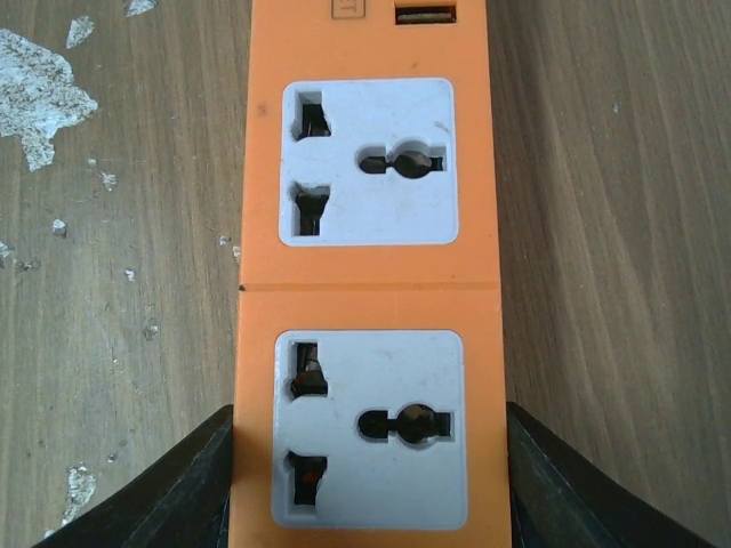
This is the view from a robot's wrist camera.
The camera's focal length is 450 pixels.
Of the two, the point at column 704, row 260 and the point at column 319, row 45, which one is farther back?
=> point at column 704, row 260
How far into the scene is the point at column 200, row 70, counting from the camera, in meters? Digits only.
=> 0.125
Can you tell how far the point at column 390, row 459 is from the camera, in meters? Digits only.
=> 0.077
